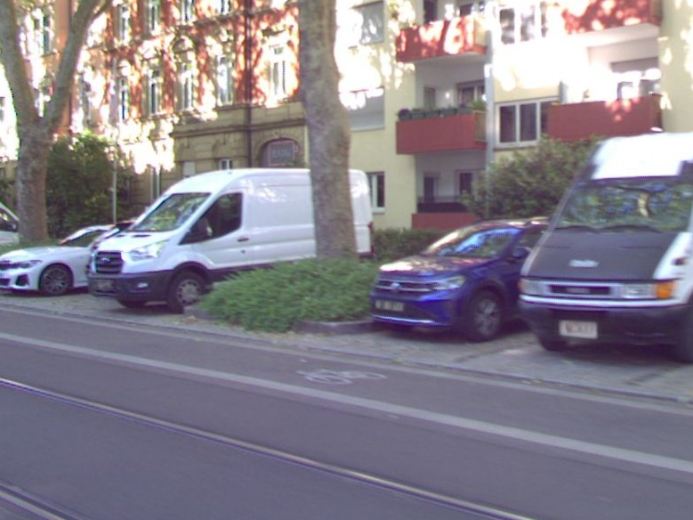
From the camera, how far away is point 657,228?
928cm

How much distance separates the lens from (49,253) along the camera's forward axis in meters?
19.0

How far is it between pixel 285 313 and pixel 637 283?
5.37 metres

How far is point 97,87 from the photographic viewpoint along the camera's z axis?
1651 inches

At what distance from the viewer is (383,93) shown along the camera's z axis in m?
28.5

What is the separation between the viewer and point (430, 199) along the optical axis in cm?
2731

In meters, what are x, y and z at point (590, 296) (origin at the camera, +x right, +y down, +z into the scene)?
(2.53, 0.36, 9.07)

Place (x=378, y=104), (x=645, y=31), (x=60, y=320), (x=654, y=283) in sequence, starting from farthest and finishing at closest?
(x=378, y=104) → (x=645, y=31) → (x=60, y=320) → (x=654, y=283)

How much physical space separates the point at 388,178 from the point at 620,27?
941 centimetres

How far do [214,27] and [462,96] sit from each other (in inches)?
451

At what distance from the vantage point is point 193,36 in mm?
35656

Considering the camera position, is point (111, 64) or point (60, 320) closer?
point (60, 320)

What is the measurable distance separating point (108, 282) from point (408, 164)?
14.4 meters

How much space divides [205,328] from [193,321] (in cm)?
58

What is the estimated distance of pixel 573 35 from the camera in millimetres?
22482

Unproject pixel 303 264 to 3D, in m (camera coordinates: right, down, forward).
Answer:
(-0.65, 0.05, 13.92)

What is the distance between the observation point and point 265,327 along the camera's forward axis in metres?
12.7

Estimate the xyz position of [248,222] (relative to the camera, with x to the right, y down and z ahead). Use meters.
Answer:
(-1.70, -0.67, 16.01)

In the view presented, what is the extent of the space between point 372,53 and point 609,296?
69.1 ft

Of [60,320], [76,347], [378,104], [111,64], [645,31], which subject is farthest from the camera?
[111,64]

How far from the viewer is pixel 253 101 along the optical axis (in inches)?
1316

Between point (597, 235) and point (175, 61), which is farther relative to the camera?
point (175, 61)
